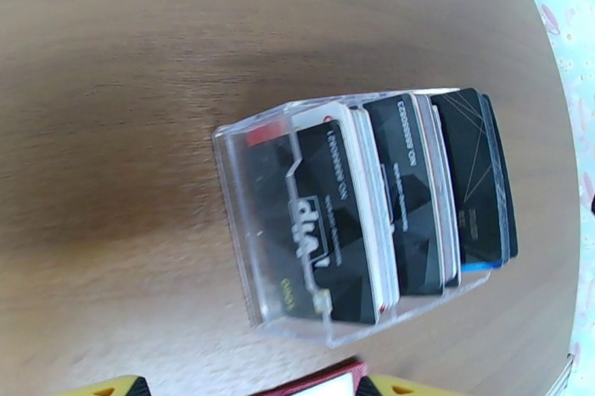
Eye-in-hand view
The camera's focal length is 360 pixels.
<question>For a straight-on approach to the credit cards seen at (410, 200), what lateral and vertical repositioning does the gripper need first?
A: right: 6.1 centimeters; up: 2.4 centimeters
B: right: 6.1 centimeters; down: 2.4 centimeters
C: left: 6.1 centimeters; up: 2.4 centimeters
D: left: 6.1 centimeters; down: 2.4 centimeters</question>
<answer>A</answer>
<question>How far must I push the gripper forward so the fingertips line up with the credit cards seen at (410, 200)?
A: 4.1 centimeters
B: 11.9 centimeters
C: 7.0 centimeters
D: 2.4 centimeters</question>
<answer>C</answer>
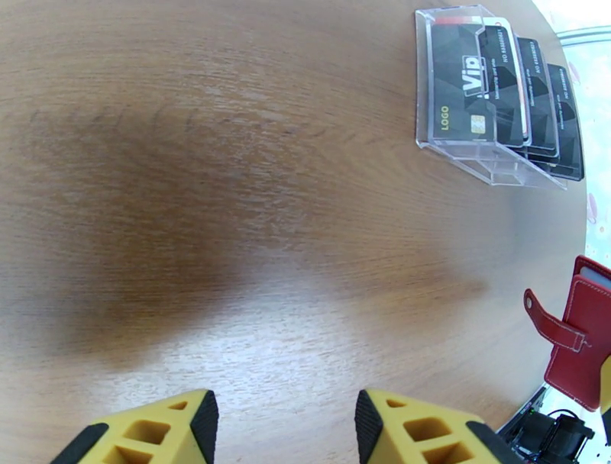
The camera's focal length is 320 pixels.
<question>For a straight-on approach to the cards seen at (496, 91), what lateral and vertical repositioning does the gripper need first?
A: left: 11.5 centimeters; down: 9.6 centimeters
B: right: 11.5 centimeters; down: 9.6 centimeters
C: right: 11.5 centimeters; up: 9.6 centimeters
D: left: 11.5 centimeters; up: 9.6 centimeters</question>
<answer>C</answer>
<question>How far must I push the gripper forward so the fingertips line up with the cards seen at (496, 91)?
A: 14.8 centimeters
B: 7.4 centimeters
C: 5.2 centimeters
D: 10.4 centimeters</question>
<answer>D</answer>
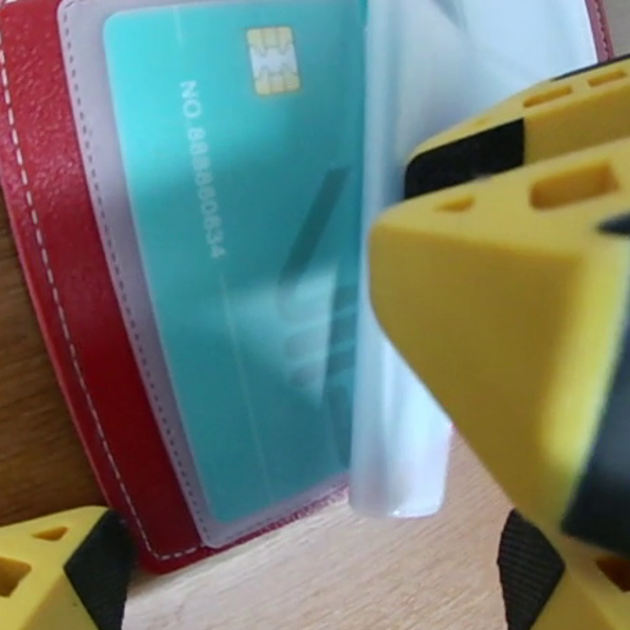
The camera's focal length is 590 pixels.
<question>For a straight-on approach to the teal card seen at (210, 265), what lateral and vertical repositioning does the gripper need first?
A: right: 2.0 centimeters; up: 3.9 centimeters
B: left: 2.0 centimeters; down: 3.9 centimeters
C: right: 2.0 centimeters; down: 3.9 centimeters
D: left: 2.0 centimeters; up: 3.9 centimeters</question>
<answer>D</answer>
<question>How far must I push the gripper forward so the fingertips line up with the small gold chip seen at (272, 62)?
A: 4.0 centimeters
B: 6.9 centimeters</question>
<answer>A</answer>
